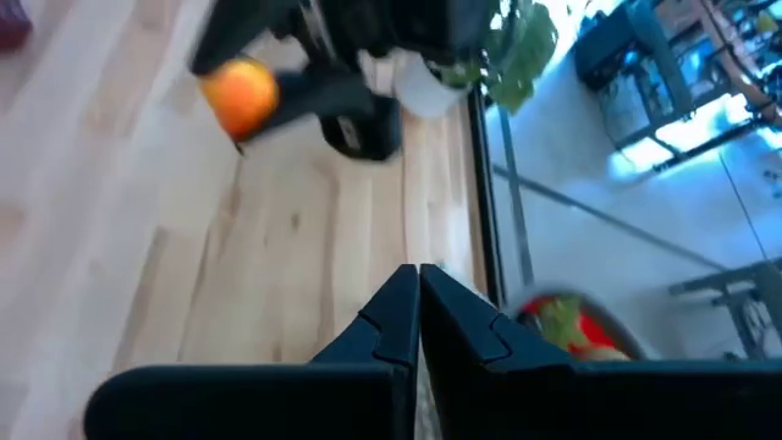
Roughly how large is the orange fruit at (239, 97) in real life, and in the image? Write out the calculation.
Actual size ≈ 3.0 cm
Edge pixels: (214, 113), (273, 77)
Size in pixels = √((273 − 214)² + (113 − 77)²) = 69 px
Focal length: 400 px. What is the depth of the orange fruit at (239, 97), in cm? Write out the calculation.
Depth = focal length × actual size / size in pixels = 400 × 3.0 / 69 = 17.4 cm
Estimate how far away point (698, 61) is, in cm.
297.0
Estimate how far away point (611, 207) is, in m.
2.663
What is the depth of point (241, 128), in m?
0.178
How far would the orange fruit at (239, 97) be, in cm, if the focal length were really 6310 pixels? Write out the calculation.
Depth = focal length × actual size / size in pixels = 6310 × 3.0 / 69 = 274.3 cm
